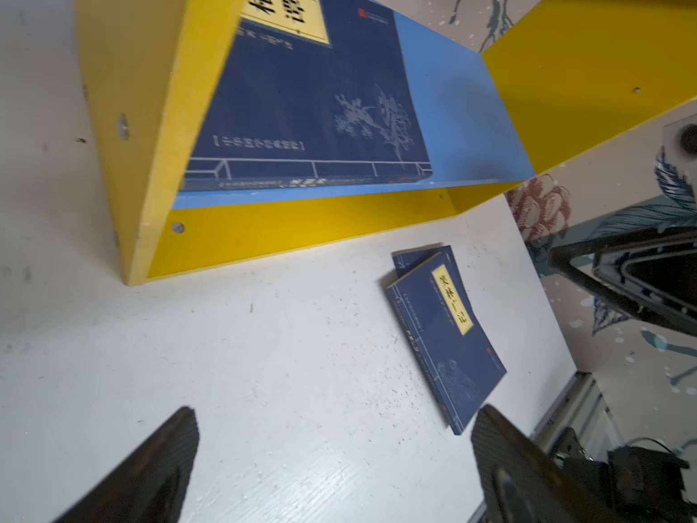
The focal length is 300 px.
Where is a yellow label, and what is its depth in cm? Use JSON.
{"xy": [442, 278], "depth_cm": 44.0}
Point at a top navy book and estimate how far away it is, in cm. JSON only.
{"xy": [310, 120], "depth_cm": 17.3}
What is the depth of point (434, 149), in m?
0.295
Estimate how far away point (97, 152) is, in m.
0.253
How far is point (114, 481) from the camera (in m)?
0.066
